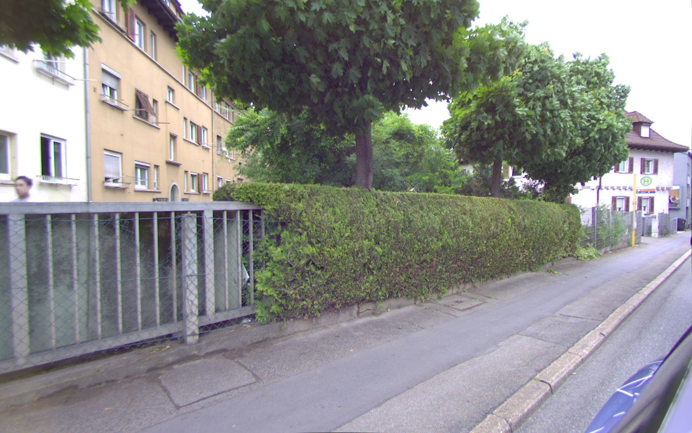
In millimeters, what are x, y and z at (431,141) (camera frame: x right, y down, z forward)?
(3149, -2379, 12542)

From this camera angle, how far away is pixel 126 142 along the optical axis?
47.1ft

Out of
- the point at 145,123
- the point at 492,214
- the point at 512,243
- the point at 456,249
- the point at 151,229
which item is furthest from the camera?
the point at 145,123

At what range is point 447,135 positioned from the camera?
8344 millimetres

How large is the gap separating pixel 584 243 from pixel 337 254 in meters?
10.8

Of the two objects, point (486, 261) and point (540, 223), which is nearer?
point (486, 261)

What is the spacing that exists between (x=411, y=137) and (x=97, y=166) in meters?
11.0

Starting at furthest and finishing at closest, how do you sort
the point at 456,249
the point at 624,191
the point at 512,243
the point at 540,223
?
the point at 624,191 > the point at 540,223 > the point at 512,243 > the point at 456,249

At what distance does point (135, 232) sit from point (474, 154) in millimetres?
7079

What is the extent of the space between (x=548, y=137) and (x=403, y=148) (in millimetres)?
5355

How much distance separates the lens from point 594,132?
9360 millimetres

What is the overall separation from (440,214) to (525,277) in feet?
11.0

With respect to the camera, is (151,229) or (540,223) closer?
(151,229)

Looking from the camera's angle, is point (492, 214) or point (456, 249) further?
point (492, 214)

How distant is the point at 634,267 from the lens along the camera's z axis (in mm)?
9625

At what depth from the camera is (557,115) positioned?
23.6ft

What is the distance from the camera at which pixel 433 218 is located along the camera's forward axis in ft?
17.4

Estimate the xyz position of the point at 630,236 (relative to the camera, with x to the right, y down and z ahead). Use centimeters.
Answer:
(1357, 110, 1677)

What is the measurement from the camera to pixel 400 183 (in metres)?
13.5

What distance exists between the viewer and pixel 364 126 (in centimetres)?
470

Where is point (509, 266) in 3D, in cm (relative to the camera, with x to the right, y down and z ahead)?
(344, 106, 733)

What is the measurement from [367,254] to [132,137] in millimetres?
14162

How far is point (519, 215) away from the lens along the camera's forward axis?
24.0ft
